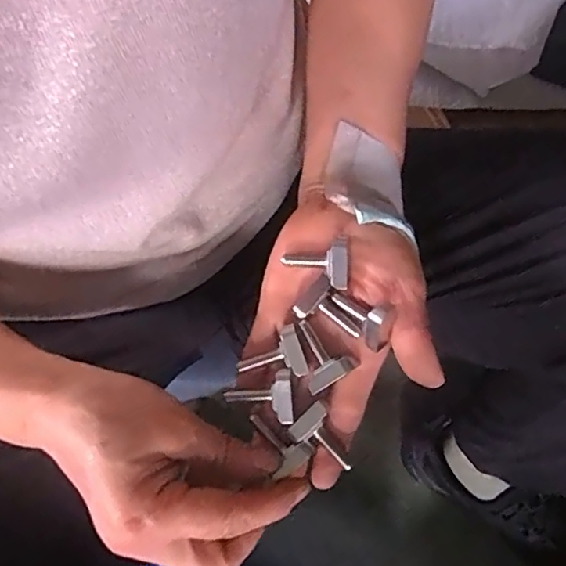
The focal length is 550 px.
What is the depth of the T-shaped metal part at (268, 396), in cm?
27.6
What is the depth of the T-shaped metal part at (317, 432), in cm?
27.4
